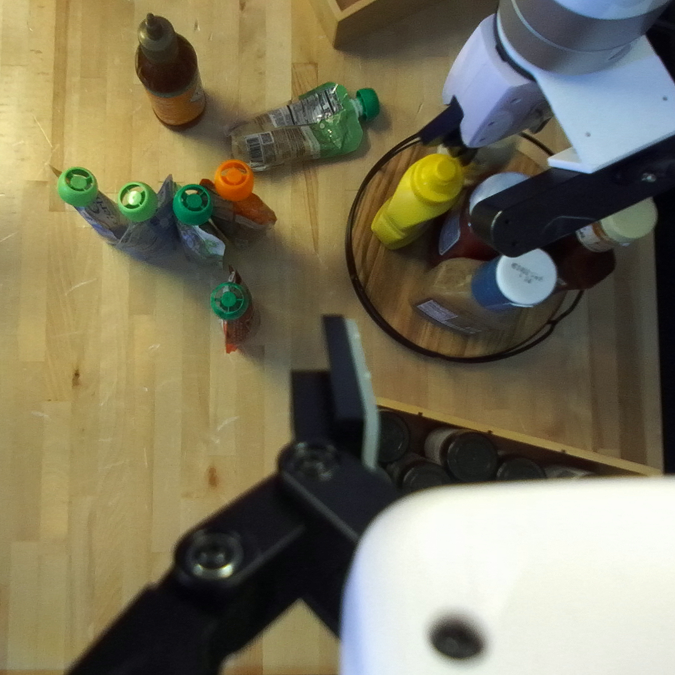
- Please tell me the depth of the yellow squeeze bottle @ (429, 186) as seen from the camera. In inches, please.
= 20.6
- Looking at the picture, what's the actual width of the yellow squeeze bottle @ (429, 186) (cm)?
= 4.2
